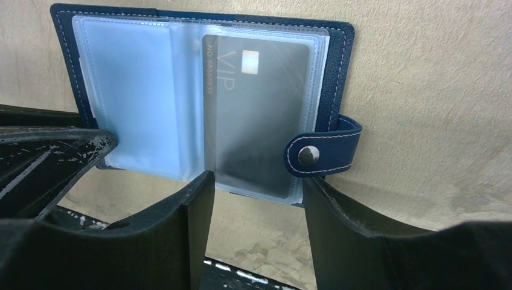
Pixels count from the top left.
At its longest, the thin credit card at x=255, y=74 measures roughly 3 in.
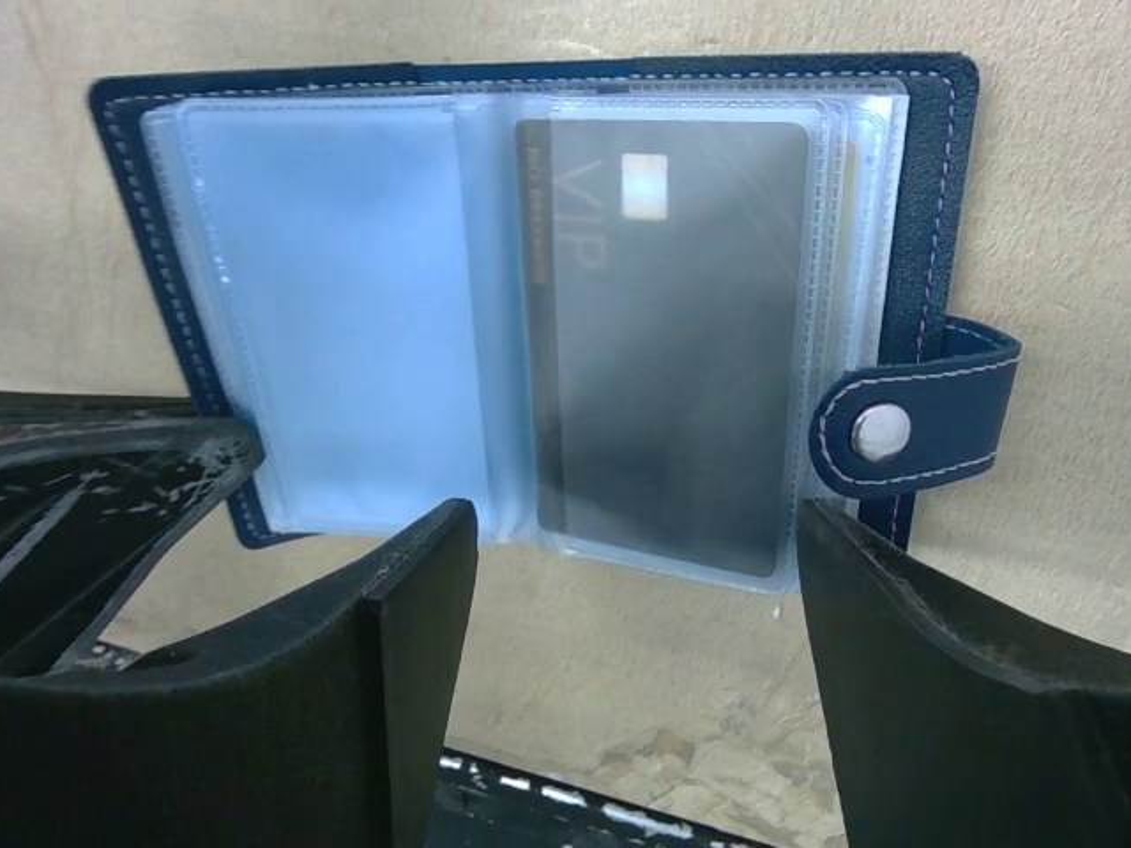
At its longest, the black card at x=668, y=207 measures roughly 3 in.
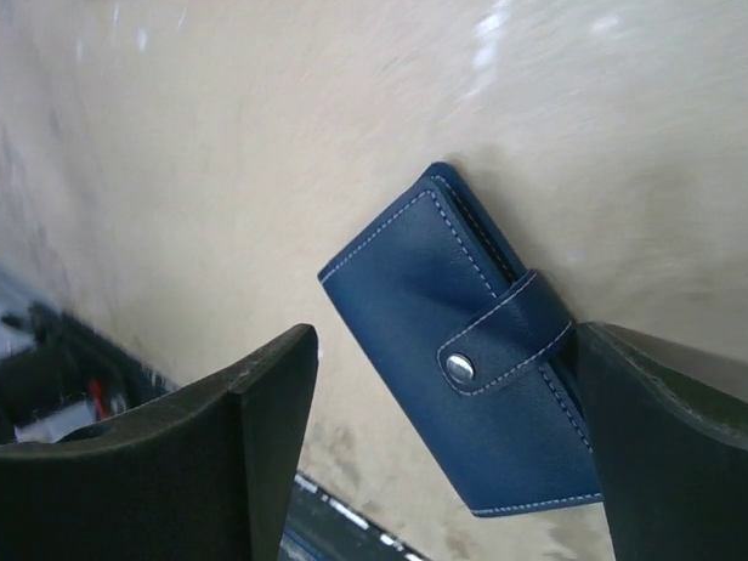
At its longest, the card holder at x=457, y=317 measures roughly 4 in.
